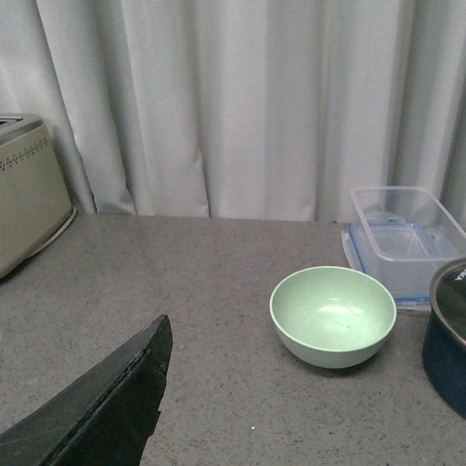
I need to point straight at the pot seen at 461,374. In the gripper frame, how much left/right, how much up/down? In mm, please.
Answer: Right: 143 millimetres, down: 207 millimetres.
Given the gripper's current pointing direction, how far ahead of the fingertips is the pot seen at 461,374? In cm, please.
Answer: ~16.0 centimetres.
